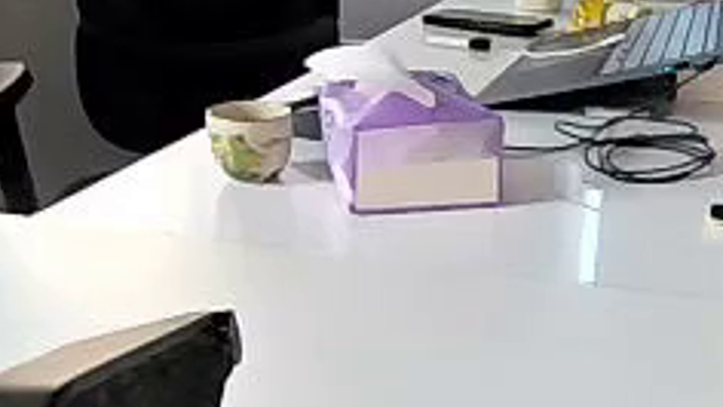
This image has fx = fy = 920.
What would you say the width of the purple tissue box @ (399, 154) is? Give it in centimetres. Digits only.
6.6

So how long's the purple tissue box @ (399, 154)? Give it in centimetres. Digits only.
10.7

